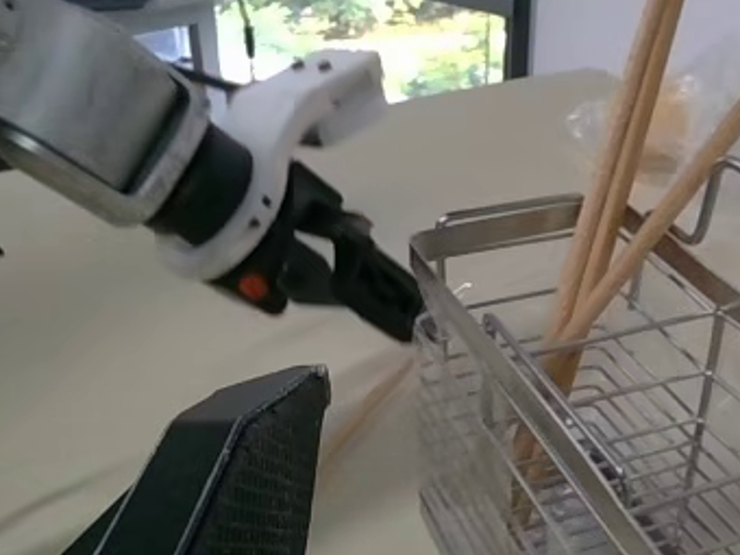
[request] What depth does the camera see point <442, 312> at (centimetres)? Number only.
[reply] 28.9
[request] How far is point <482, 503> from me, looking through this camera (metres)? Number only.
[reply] 0.311
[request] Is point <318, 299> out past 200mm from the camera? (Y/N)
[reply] Y
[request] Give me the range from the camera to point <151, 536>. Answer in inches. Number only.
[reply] 2.5
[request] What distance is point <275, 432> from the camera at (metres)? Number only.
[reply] 0.083
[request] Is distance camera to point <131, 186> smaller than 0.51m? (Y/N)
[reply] Y
